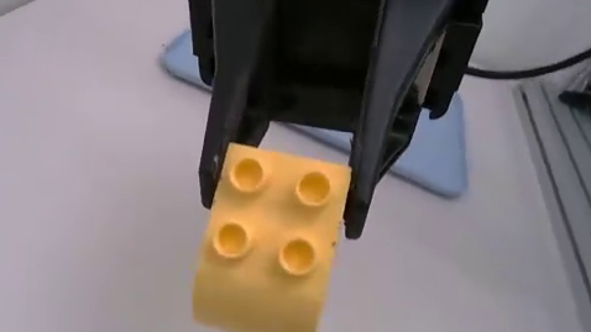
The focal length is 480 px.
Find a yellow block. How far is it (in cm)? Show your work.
Location: (273, 246)
Edges: (206, 232), (332, 261)
Size in the image = sqrt((332 - 206)^2 + (261 - 232)^2) = 129 px
Real size ≈ 3.0 cm
Depth = focal length * real size / size in the image = 480 * 3.0 / 129 = 11.2 cm
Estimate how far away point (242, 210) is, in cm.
11.5
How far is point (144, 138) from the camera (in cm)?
45.4
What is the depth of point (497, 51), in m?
0.81
